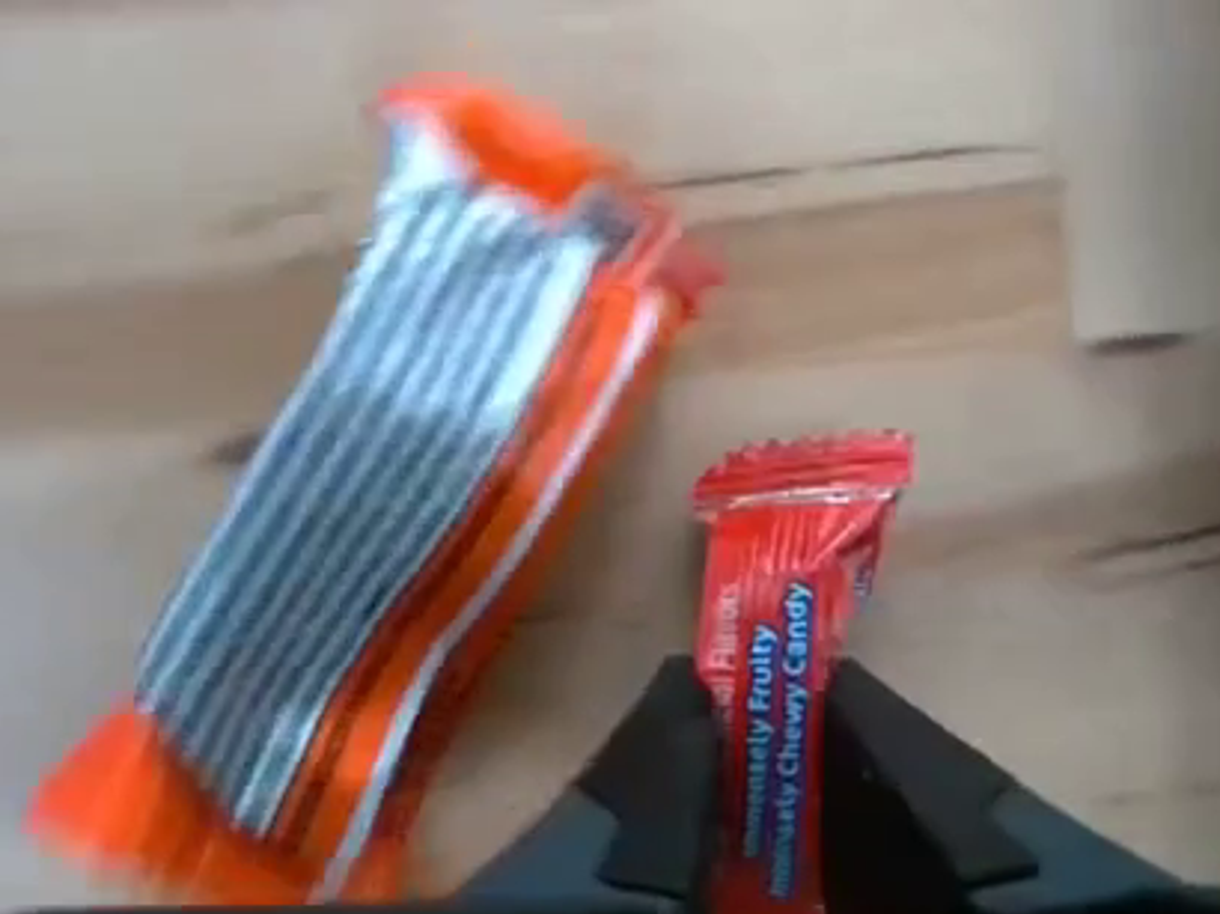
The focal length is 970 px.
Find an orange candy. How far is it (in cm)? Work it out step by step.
Pixel: (373, 507)
Endpoints: (254, 454), (531, 593)
Apparent size = √((531 − 254)² + (593 − 454)²) = 310 px
Real size ≈ 3.1 cm
Depth = focal length × real size / apparent size = 970 × 3.1 / 310 = 9.7 cm
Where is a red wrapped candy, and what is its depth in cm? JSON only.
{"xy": [772, 671], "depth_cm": 9.5}
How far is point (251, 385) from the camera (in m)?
0.114
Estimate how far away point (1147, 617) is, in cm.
12.6
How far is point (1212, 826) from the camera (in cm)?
12.9
